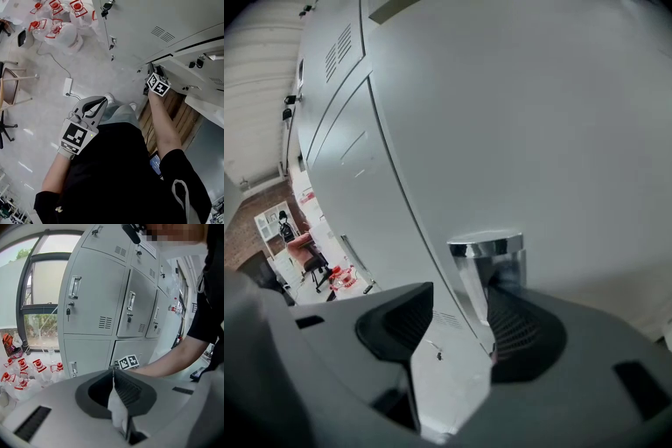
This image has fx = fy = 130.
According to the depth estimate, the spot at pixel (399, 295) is 7 centimeters from the camera.
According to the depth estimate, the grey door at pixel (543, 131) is 5 centimeters from the camera.
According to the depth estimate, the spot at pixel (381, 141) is 9 centimeters from the camera.
